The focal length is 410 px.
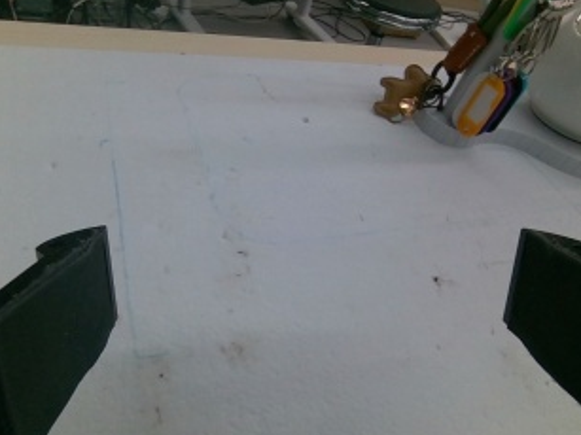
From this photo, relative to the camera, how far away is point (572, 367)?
0.258ft

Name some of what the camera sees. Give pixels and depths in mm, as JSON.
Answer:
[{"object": "small brown bear charm", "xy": [400, 91], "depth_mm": 351}]

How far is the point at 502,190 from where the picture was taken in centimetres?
32.3

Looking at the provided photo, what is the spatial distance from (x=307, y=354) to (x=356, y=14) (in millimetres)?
1190

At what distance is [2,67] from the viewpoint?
0.903 ft

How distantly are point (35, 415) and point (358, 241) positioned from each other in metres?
0.21

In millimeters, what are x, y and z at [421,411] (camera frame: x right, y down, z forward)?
(59, 88, 187)

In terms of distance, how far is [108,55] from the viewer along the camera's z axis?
0.32 metres

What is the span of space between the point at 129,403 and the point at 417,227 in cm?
19.5

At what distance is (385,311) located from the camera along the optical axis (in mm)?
219

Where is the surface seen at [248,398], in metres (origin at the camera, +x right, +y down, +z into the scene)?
(-0.018, 0.076, 0.171)

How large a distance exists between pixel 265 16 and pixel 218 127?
1968mm

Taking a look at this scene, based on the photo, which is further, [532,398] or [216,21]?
[216,21]

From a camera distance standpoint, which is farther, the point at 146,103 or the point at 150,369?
the point at 146,103

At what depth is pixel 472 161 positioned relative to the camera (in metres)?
0.34

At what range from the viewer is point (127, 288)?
7.48 inches

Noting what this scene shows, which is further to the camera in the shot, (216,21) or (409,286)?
(216,21)

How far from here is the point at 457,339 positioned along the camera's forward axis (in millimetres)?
218
